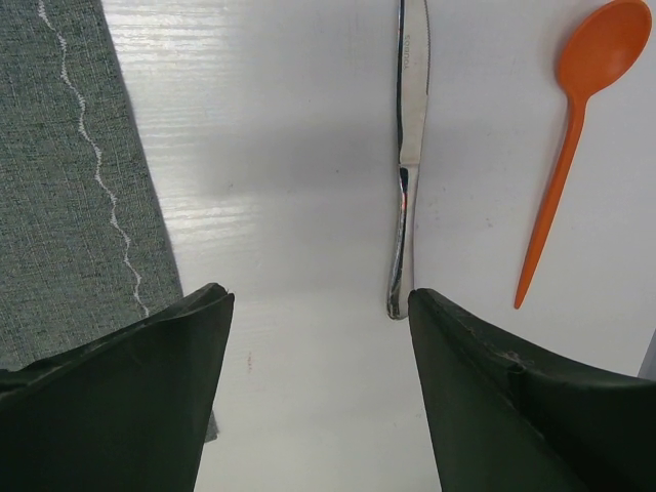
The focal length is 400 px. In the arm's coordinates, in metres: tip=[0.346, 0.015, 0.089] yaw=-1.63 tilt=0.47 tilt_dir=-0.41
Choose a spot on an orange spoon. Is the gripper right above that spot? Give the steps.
Orange spoon: pixel (607, 43)
Going straight down, the gripper lands at: (297, 219)
Offset right in the image ≈ 0.151 m
Offset up in the image ≈ 0.088 m
Image right, in the arm's axes = (cos(yaw), sin(yaw)) = (cos(-1.63), sin(-1.63)) = (-0.059, -0.998)
Image up, in the arm's axes = (-sin(yaw), cos(yaw)) = (0.998, -0.059)
Move = offset right × image right + offset up × image up = 0.151 × (-0.059, -0.998) + 0.088 × (0.998, -0.059) = (0.079, -0.156) m
Target = tip + move = (0.346, 0.015) + (0.079, -0.156) = (0.425, -0.141) m
Length of the move = √(0.079² + (-0.156)²) = 0.175 m
Lined up (within 0.02 m)? 0.175 ≥ 0.02, so no
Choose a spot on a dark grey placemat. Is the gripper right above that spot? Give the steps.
Dark grey placemat: pixel (87, 265)
Going straight down, the gripper lands at: (297, 219)
Offset right in the image ≈ -0.110 m
Offset up in the image ≈ -0.019 m
Image right, in the arm's axes = (cos(yaw), sin(yaw)) = (cos(-1.63), sin(-1.63)) = (-0.059, -0.998)
Image up, in the arm's axes = (-sin(yaw), cos(yaw)) = (0.998, -0.059)
Move = offset right × image right + offset up × image up = -0.110 × (-0.059, -0.998) + (-0.019) × (0.998, -0.059) = (-0.012, 0.111) m
Target = tip + move = (0.346, 0.015) + (-0.012, 0.111) = (0.334, 0.126) m
Length of the move = √((-0.012)² + 0.111²) = 0.112 m
Lined up (within 0.02 m)? 0.112 ≥ 0.02, so no
